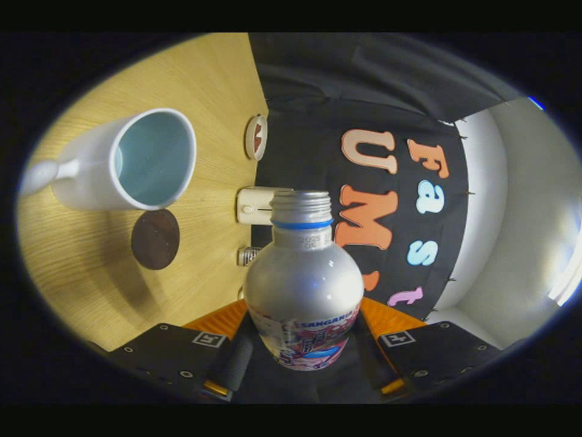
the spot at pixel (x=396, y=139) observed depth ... 816 millimetres
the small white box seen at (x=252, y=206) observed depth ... 644 millimetres
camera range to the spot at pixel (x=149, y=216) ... 208 millimetres
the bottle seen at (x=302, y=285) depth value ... 87 millimetres
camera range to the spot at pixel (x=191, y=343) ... 61 millimetres
